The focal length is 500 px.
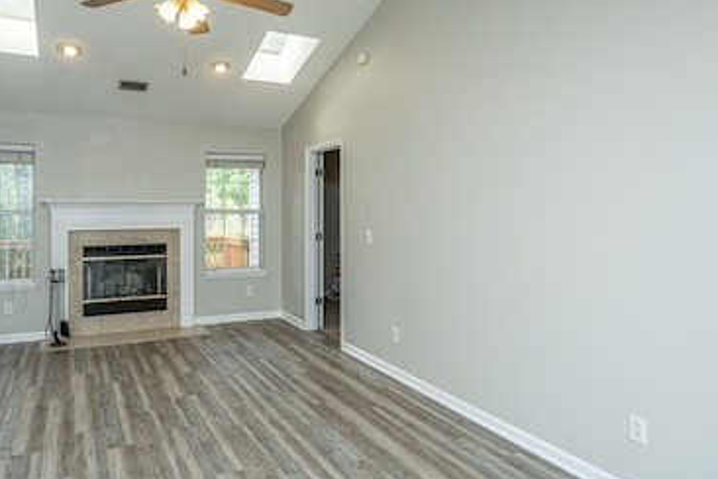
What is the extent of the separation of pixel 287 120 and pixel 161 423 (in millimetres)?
3925

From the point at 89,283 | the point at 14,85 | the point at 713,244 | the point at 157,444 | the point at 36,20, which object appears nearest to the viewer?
the point at 713,244

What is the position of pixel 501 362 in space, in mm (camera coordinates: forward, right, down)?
(3348, 860, 763)

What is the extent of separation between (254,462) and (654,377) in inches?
81.5

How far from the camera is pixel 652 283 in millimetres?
2592

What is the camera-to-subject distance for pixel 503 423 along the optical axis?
11.0 feet

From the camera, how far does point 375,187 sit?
4476 mm

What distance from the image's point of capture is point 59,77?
171 inches

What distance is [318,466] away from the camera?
2.82 meters

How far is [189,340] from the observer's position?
5.21 meters

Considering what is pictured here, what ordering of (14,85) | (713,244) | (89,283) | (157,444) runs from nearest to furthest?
(713,244)
(157,444)
(14,85)
(89,283)

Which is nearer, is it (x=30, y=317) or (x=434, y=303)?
(x=434, y=303)

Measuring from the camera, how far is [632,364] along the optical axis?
8.83ft

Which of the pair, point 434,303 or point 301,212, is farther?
point 301,212

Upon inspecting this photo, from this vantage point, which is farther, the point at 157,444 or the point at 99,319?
the point at 99,319

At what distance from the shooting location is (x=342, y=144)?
496 centimetres

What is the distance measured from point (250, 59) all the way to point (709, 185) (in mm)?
3791

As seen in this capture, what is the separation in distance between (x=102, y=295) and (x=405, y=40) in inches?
163

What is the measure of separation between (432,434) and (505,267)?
1.14 meters

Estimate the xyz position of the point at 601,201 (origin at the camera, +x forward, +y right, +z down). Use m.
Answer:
(2.77, 1.22, -0.21)

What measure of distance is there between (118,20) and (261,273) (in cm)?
340

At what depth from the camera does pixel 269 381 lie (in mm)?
4088

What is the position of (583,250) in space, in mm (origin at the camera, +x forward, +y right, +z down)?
(2868, 1168, 47)
